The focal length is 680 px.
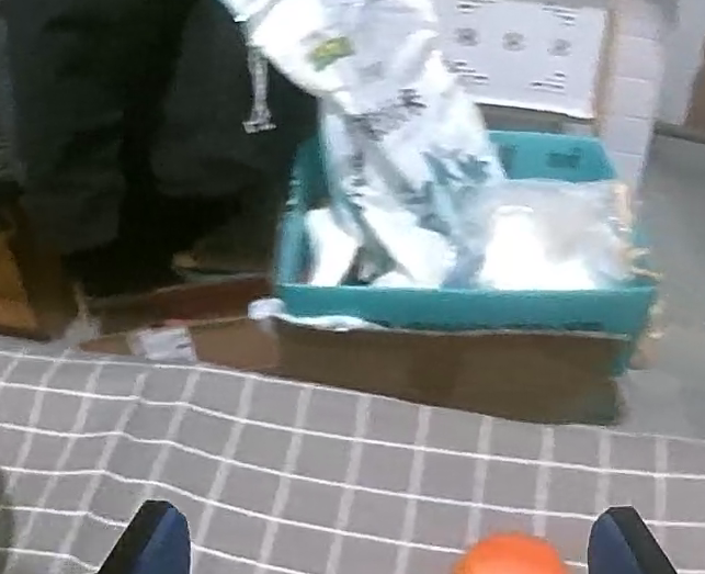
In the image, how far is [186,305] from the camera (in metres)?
0.89

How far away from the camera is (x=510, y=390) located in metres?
0.66

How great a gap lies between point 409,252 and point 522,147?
238 millimetres

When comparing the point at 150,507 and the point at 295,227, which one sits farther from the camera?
the point at 295,227

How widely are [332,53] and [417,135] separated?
0.14 metres

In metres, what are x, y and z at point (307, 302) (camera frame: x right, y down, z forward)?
(-0.040, 0.013, 0.603)

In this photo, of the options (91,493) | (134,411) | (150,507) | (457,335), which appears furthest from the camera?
(457,335)

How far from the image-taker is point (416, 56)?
2.207ft

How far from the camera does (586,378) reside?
64.9 centimetres

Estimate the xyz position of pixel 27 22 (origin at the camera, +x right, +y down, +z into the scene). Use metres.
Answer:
(-0.307, -0.255, 0.555)

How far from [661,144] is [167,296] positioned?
1.29 meters

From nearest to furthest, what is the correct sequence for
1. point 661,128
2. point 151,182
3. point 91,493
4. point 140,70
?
point 91,493, point 140,70, point 151,182, point 661,128

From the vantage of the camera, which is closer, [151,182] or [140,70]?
[140,70]

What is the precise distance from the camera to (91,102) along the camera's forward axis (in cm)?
62.9

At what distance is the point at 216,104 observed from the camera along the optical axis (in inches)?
27.28

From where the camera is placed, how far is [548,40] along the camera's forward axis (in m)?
0.73

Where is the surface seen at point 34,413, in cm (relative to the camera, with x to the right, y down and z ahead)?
(-23.7, 8.9, 45.8)

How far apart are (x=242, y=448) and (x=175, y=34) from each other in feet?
1.51

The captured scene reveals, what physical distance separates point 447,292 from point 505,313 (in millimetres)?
59

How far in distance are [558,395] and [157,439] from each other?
42.0 centimetres

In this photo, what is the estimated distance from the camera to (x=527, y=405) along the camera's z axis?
0.68m

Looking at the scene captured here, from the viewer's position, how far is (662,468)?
0.40 m

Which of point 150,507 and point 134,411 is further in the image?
point 134,411
